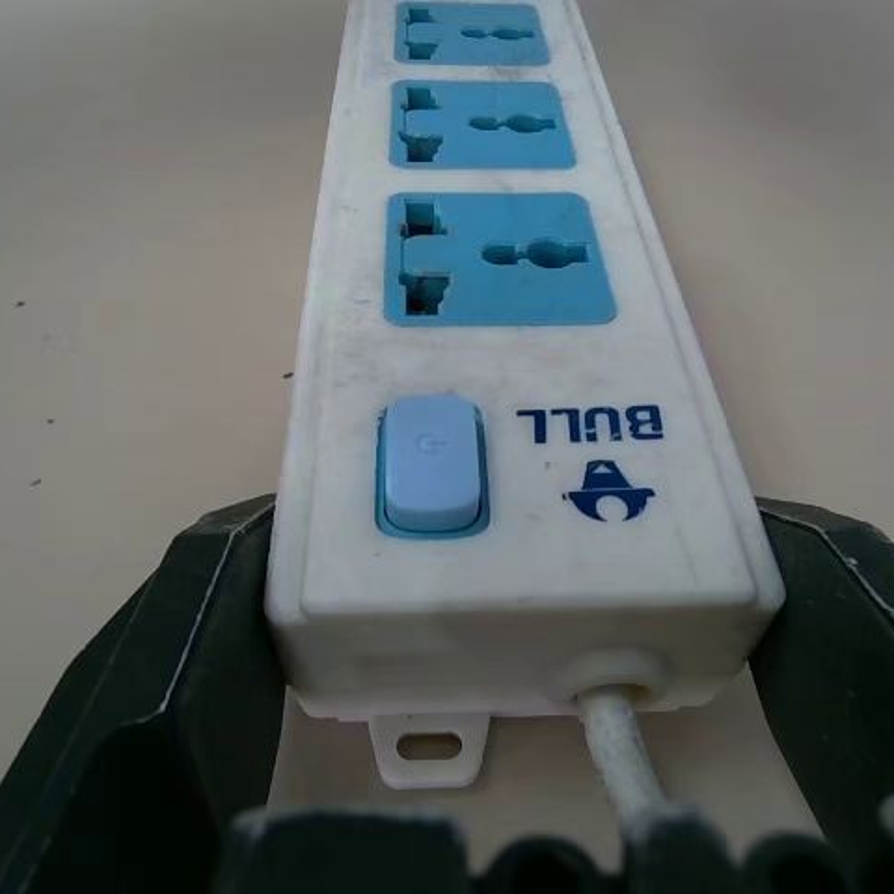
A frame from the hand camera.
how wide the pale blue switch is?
1.0 cm
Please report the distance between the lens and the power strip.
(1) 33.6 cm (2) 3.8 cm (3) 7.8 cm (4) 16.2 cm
(3)
